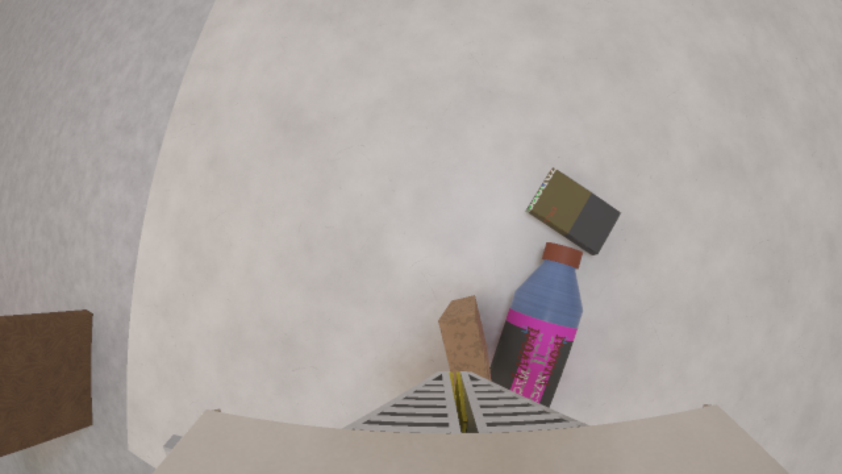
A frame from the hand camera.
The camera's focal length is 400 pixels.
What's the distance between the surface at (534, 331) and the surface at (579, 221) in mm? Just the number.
97
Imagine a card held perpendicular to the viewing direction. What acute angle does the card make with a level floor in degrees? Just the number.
9
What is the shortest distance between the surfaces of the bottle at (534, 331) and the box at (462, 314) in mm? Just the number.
5
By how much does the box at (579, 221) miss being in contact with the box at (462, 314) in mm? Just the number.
81
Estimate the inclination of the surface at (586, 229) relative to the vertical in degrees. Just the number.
90
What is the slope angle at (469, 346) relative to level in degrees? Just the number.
0
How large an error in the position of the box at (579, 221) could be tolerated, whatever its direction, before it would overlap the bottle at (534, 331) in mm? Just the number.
8
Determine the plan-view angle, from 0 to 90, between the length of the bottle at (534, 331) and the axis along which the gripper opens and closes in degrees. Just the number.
74
